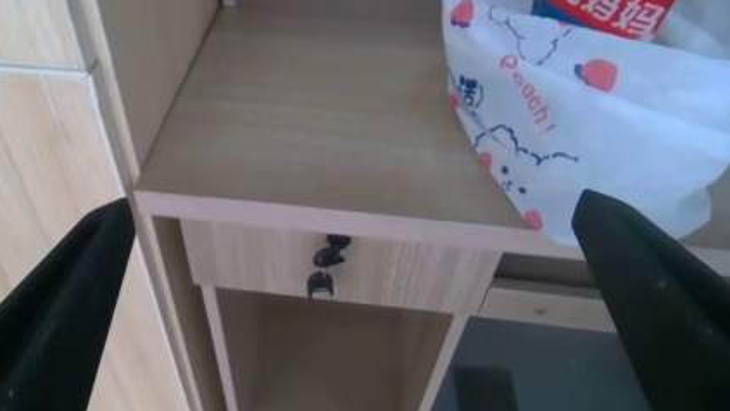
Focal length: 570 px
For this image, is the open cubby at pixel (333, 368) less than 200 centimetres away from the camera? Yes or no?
yes
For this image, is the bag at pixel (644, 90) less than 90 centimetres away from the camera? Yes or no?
yes
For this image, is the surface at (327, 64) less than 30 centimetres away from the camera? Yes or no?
no
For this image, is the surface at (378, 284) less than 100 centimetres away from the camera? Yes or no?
yes
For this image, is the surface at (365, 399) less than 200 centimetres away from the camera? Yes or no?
yes
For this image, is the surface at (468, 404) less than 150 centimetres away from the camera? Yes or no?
yes
